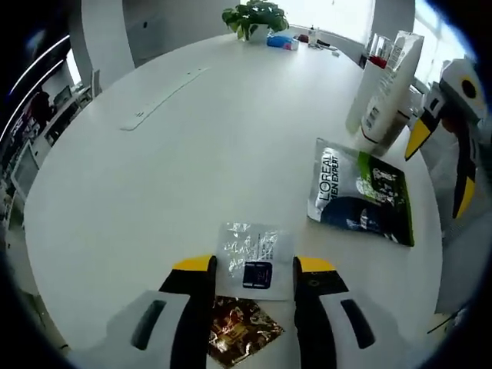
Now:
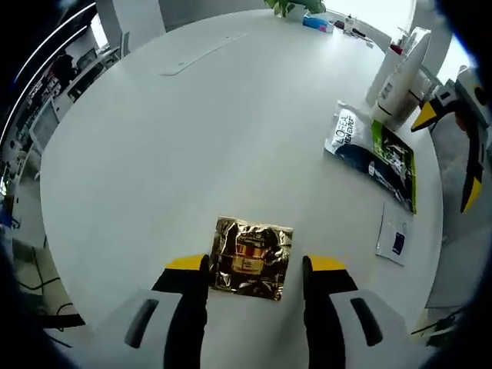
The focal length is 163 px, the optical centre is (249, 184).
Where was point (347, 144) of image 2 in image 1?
[334, 199]
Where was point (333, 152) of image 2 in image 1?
[318, 218]
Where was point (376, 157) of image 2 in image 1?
[367, 202]
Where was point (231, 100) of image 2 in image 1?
[192, 164]
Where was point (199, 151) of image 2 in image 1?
[166, 240]
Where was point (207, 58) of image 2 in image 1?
[167, 105]
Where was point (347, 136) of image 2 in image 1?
[333, 187]
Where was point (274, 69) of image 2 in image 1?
[240, 110]
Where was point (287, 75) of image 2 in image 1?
[254, 116]
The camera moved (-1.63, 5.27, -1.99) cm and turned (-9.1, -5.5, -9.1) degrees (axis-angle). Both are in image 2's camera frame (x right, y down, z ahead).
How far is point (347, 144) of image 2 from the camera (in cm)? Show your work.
Same point in image 1: (334, 199)
Lens distortion: too large to triangulate
Depth by eye ≈ 15.9 cm
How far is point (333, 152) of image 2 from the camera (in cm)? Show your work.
Same point in image 1: (318, 218)
Lens distortion: too large to triangulate
Depth by eye ≈ 15.4 cm
